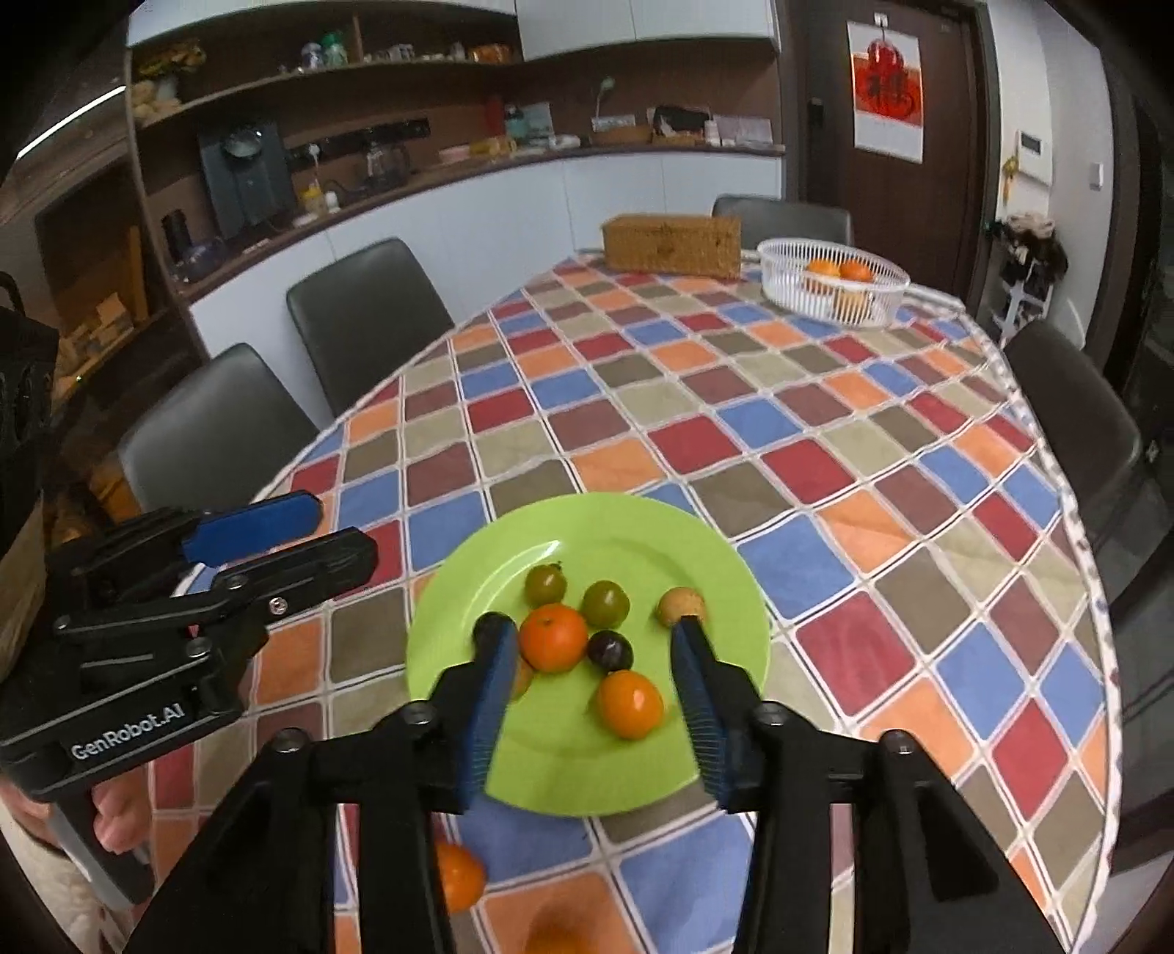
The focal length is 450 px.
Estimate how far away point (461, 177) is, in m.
1.097
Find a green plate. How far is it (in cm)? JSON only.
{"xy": [587, 778], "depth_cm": 20.0}
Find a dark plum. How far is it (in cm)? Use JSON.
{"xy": [610, 652], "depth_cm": 23.9}
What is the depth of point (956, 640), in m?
0.228
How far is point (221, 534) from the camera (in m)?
0.123
